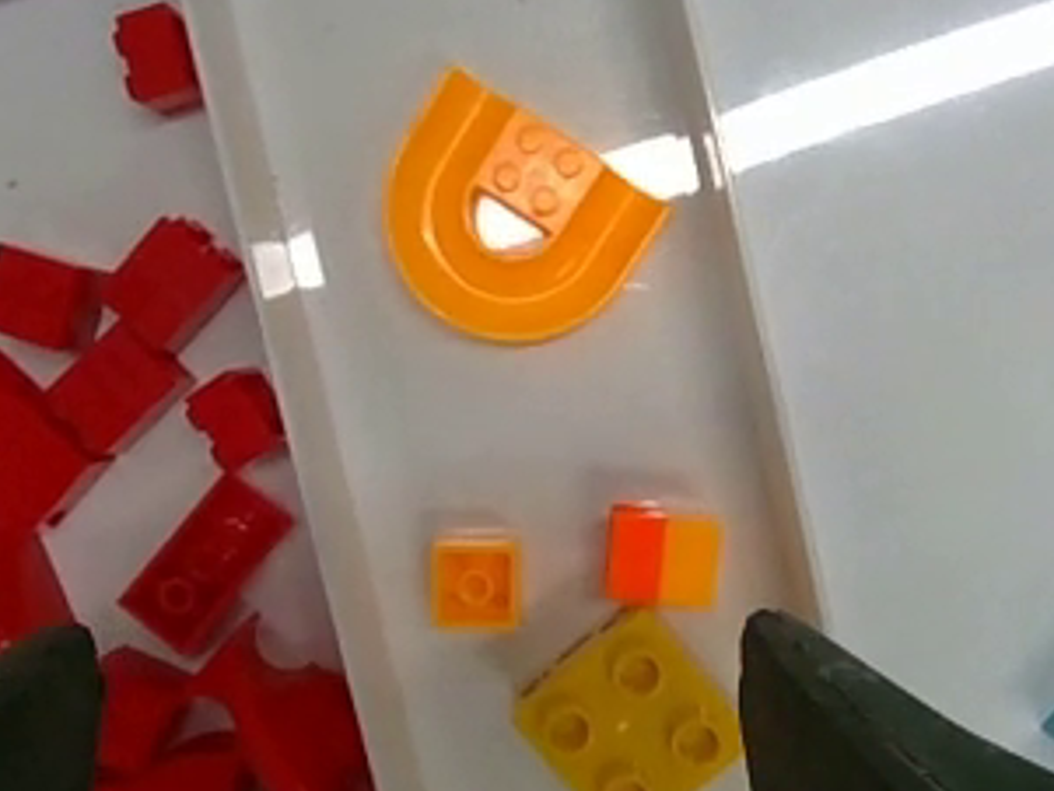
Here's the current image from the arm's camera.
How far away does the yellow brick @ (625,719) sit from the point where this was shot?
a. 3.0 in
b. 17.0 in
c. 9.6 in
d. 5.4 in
c. 9.6 in
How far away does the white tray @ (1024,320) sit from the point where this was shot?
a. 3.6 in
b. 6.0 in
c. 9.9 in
c. 9.9 in
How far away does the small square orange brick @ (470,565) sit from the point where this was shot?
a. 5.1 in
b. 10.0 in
b. 10.0 in
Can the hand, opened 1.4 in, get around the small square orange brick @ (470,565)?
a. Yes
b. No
a. Yes
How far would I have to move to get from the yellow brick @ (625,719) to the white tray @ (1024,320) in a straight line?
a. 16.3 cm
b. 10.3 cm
b. 10.3 cm
